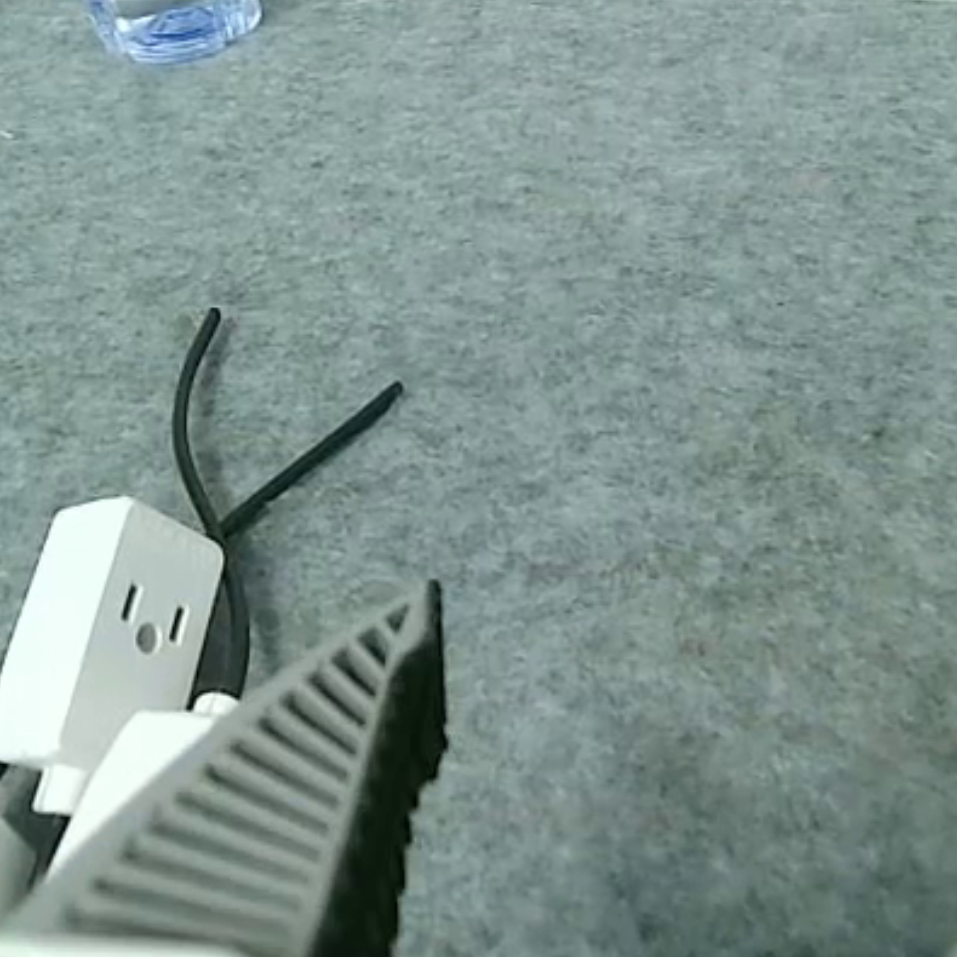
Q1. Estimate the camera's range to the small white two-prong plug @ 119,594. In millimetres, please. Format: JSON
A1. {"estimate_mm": 207}

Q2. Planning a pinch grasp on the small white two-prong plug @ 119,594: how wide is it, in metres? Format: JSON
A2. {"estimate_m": 0.033}

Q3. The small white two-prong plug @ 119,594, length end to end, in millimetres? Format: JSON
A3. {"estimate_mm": 57}

